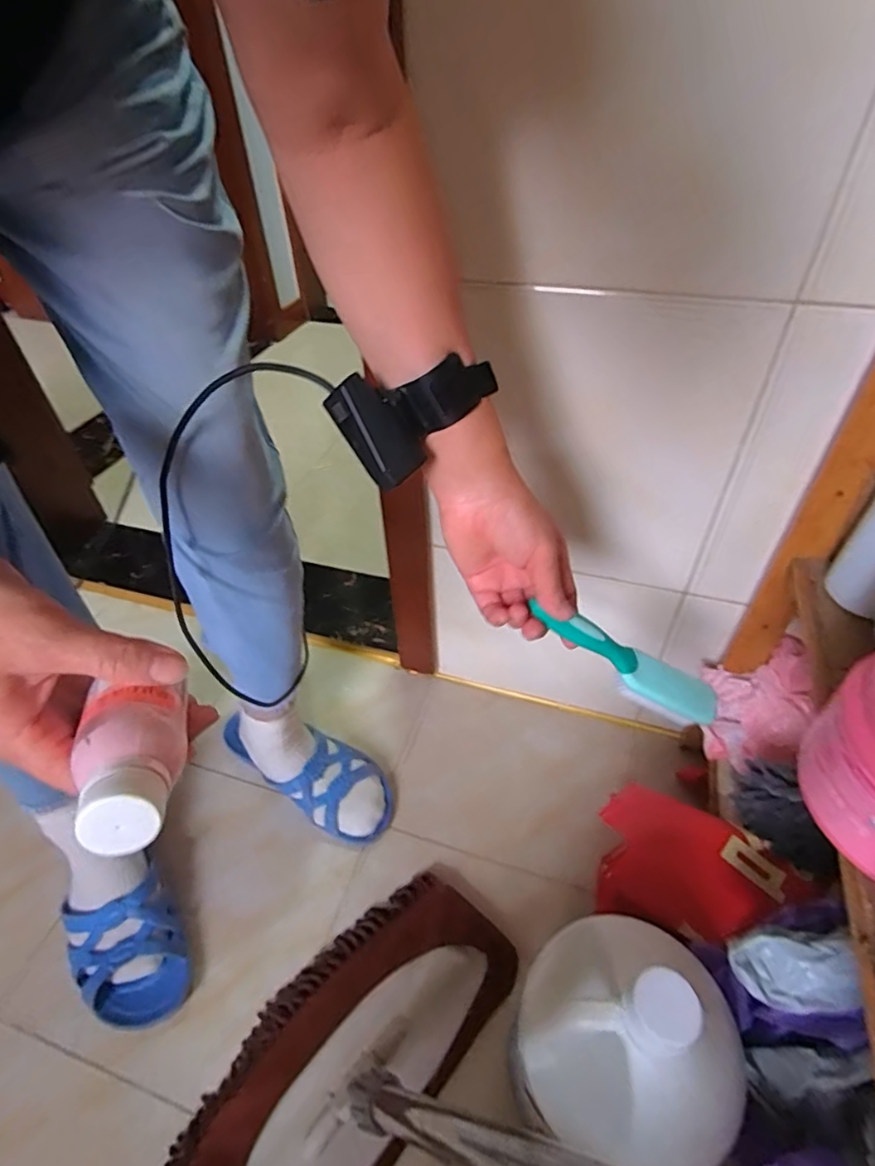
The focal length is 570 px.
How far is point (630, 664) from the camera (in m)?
0.435
